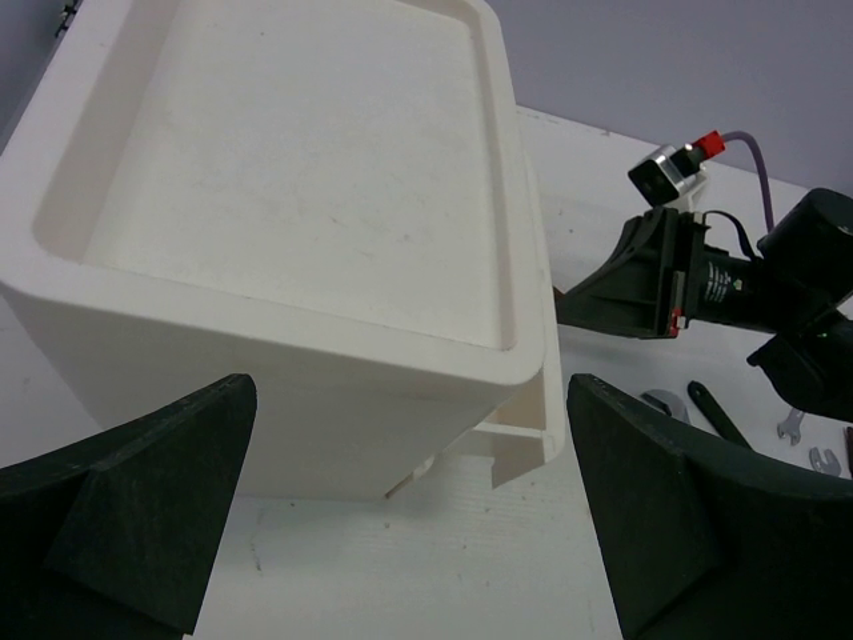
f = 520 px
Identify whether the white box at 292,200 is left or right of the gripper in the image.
left
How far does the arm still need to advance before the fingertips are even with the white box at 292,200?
0.099m
